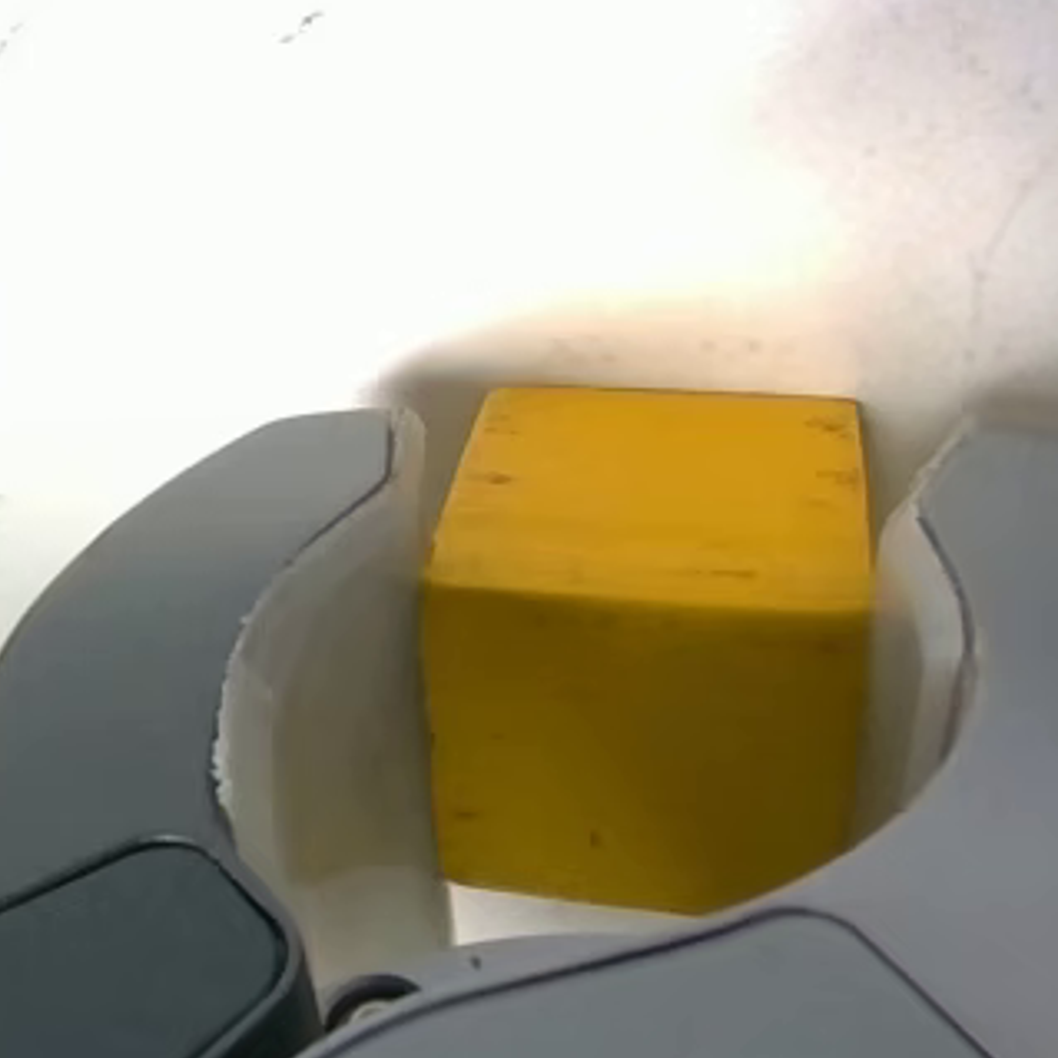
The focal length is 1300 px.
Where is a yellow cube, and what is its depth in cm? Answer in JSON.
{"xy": [648, 651], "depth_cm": 11.3}
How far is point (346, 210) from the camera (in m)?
0.140
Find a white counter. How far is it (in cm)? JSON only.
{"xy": [465, 54], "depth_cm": 12.8}
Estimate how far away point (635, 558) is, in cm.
11.5
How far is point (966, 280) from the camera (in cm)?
12.8
